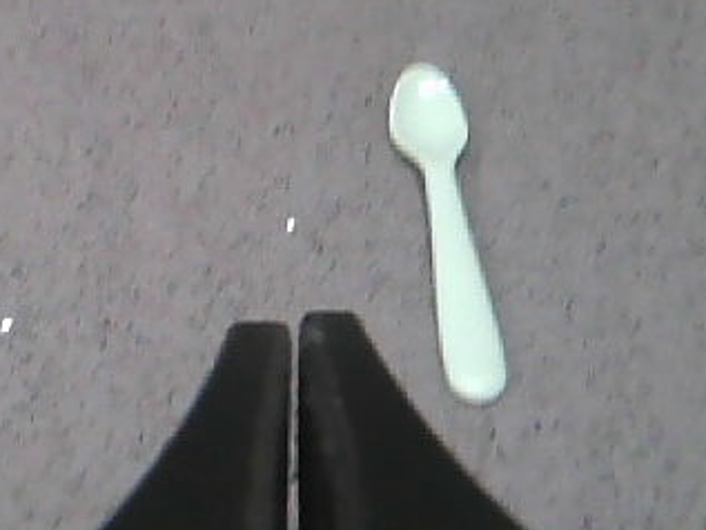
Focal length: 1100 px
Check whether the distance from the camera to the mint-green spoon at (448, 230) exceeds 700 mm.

Nope.

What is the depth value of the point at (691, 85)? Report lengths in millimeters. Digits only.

504

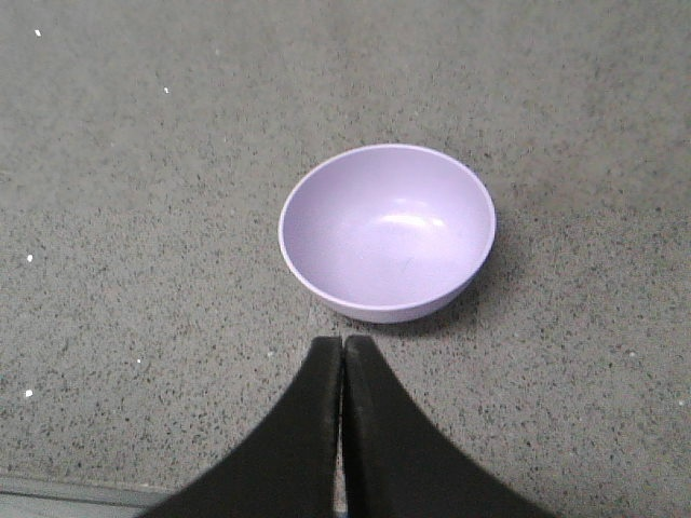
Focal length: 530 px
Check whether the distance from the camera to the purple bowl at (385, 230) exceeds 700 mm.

Nope.

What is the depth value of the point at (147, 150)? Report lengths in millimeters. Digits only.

496

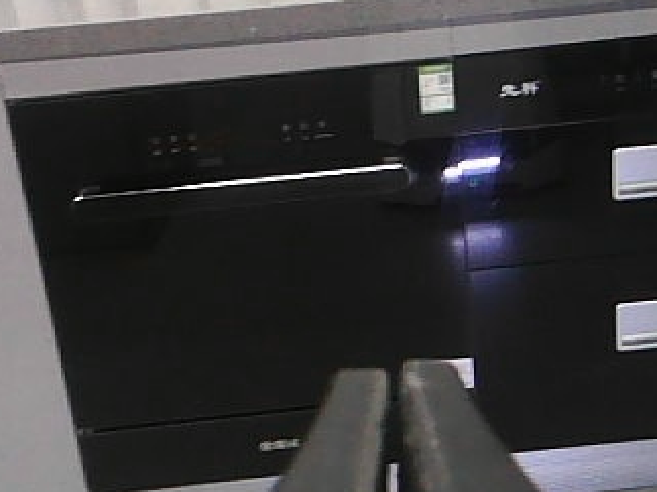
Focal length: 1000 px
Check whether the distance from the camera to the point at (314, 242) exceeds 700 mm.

Yep.

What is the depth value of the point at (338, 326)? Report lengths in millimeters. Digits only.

1447

